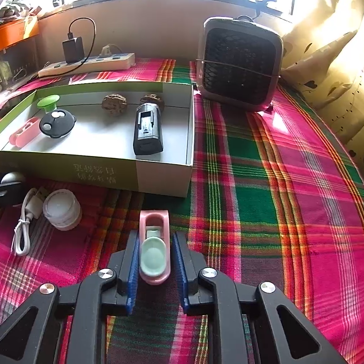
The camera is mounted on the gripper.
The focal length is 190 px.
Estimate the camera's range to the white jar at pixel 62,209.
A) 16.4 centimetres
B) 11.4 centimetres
B
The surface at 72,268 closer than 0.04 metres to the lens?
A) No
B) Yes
A
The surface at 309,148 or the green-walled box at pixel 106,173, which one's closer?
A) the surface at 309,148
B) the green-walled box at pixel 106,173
B
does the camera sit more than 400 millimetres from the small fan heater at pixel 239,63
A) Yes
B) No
B
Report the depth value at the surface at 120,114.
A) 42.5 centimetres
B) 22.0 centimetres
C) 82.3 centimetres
B
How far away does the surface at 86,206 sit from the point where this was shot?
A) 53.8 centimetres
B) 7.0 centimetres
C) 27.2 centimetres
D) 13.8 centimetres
D
